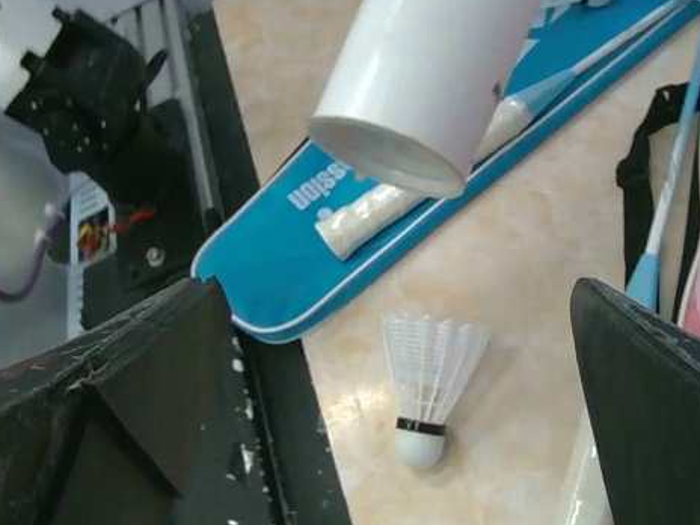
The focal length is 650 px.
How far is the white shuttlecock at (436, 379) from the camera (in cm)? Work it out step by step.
Real size ≈ 7.3 cm
Opposite edges: (436, 320), (436, 462)
Size in pixels = 462 - 320 = 142 px
Distance = focal length * real size / size in pixels = 650 * 7.3 / 142 = 33.4 cm
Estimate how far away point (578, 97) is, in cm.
45.0
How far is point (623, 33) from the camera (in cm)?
45.7
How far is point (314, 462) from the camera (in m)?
0.374
